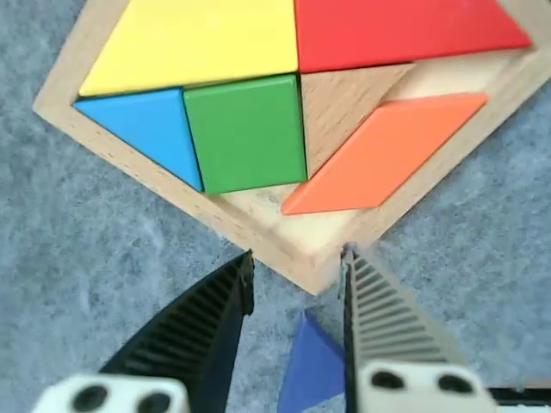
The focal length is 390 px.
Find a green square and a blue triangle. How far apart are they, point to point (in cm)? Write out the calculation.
Green square: pixel (245, 124), depth: about 12.4 cm
Blue triangle: pixel (150, 120), depth: about 12.4 cm
Gap in the image plane: about 3.1 cm
Depth gap = 12.4 - 12.4 = 0.0 cm
Total distance = sqrt(gap in the image plane^2 + depth gap^2) = sqrt(3.1^2 + 0.0^2) = 3.1 cm
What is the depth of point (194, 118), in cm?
12.4
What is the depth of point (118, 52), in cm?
11.6
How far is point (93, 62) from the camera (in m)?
0.117
